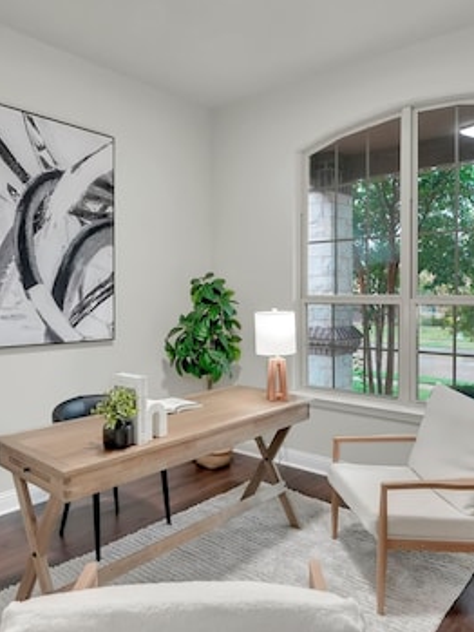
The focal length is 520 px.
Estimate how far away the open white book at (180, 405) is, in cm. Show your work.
Edges: (153, 402), (200, 406)
True span ≈ 24.4 cm
Span in pixels = √((200 - 153)² + (406 - 402)²) = 47 px
Distance from the camera = focal length · true span / span in pixels = 520 · 24.4 / 47 = 270.0 cm
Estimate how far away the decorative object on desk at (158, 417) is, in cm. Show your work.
Edges: (157, 400), (159, 438)
True span ≈ 16.3 cm
Span in pixels = √((159 - 157)² + (438 - 400)²) = 38 px
Distance from the camera = focal length · true span / span in pixels = 520 · 16.3 / 38 = 223.1 cm
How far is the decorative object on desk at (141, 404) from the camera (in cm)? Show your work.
Edges: (130, 372), (136, 444)
True span ≈ 29.9 cm
Span in pixels = √((136 - 130)² + (444 - 372)²) = 72 px
Distance from the camera = focal length · true span / span in pixels = 520 · 29.9 / 72 = 215.9 cm
